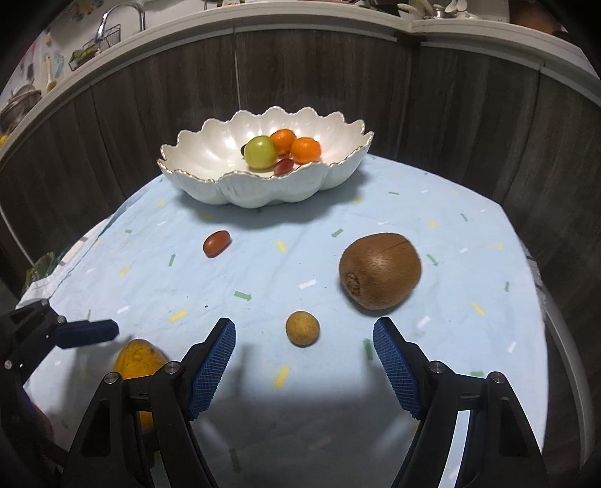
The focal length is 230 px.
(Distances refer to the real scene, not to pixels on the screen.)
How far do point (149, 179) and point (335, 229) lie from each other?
57.8cm

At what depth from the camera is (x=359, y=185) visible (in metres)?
0.286

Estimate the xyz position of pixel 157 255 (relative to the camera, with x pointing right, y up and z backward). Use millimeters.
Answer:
(-150, 3, -204)

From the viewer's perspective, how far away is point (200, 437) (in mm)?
99

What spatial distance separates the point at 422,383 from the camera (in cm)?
6.6

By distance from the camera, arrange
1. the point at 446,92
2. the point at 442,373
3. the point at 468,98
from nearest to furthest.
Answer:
the point at 442,373, the point at 468,98, the point at 446,92

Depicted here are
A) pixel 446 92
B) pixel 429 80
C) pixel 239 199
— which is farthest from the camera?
pixel 429 80

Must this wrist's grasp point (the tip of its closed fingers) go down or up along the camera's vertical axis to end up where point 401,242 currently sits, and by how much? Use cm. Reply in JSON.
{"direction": "up", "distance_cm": 4.8}

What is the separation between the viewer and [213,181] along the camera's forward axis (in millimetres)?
186

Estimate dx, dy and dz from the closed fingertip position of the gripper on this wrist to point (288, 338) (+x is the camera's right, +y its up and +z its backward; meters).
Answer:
(-0.011, -0.018, -0.023)

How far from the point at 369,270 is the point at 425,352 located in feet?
0.241

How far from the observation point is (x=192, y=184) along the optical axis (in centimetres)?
19.3

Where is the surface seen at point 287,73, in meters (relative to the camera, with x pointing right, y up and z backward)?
(-0.036, 0.426, -0.403)

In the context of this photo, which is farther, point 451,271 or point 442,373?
point 451,271

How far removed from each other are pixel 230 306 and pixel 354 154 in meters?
0.177

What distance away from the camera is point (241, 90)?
0.415 meters

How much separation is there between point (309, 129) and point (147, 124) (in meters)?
0.416

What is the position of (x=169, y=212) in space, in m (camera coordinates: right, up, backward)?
(-0.168, 0.059, -0.252)

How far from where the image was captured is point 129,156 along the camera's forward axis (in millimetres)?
445

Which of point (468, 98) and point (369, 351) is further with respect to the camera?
point (468, 98)

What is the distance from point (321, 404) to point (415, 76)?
2.247ft

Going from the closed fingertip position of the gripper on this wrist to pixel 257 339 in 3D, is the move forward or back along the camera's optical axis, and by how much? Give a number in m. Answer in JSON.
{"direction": "forward", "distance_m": 0.022}

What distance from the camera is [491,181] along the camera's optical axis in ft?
1.001

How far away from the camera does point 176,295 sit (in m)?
0.174

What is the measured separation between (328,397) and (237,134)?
0.403 metres

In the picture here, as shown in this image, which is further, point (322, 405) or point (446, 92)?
point (446, 92)

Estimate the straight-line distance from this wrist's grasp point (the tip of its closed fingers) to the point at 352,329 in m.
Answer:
0.044
